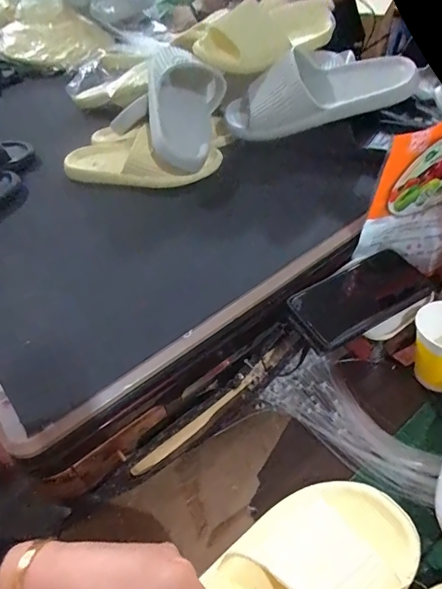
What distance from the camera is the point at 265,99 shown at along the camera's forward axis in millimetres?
613

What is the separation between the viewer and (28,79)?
114.0cm

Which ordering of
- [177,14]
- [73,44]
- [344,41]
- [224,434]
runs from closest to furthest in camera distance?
[224,434], [73,44], [177,14], [344,41]

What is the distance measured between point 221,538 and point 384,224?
1.293ft

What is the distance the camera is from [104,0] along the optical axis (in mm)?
1100

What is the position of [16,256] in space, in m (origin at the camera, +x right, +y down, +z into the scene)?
(-0.285, -0.053, 0.572)

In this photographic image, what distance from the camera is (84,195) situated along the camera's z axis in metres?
0.660

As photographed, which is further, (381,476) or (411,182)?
(411,182)

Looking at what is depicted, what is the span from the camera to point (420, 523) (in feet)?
1.206

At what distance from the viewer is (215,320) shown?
434 millimetres

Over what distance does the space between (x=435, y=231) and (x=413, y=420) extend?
248 mm

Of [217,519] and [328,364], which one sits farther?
[328,364]

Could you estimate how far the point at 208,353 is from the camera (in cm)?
44.1

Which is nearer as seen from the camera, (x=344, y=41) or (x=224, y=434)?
(x=224, y=434)

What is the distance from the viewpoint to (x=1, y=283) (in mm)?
572

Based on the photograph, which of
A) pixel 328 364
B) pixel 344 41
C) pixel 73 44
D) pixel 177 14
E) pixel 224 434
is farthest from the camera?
pixel 344 41

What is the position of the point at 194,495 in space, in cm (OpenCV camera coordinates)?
(-2.7, 20.0, 40.9)

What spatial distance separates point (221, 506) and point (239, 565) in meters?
0.065

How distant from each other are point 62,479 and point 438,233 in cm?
52.5

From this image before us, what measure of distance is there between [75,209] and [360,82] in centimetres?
47.7

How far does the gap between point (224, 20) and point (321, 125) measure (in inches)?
9.25

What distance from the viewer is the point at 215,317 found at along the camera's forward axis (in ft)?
1.423

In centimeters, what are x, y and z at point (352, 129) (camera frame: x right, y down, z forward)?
(19.6, -24.5, 61.2)
